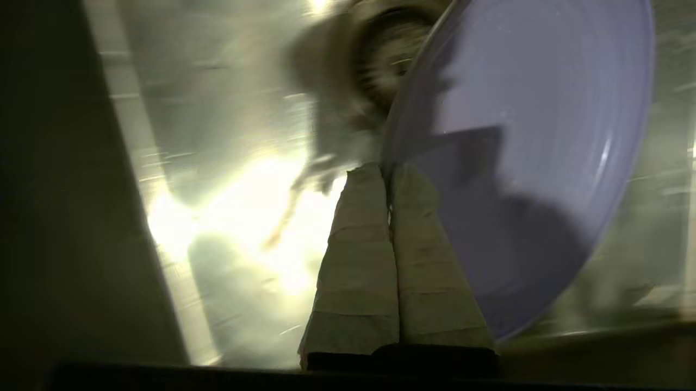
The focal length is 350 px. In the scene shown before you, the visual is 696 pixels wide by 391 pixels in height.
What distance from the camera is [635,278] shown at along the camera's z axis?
0.350m

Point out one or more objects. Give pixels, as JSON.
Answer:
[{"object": "plate", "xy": [522, 136]}]
